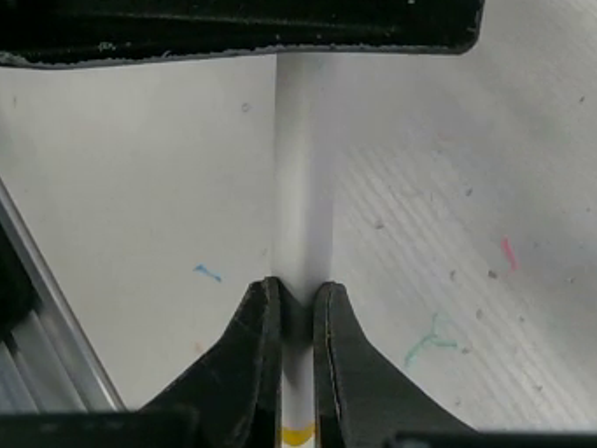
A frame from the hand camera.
Q1. Any idea how far the spot at (62, 357) is from the spot at (552, 384)? In mm, please. Tell me briefly.
A1. About 246 mm.

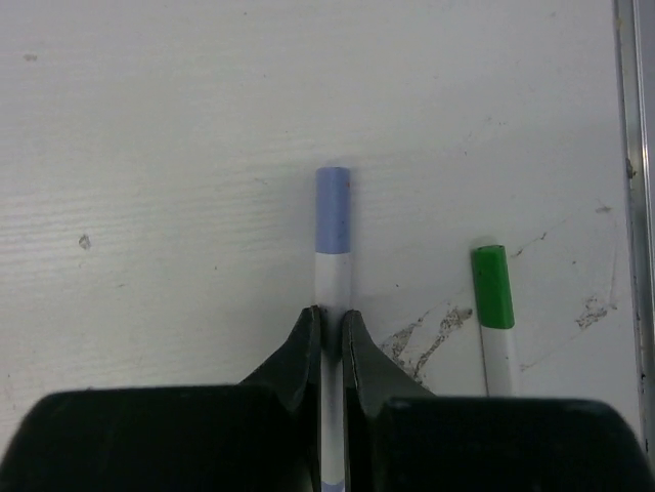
Q2. Any idea how far the spot at (335, 74) is from the spot at (265, 372)? In mm, please. Tell me briefly.
A2. About 109 mm.

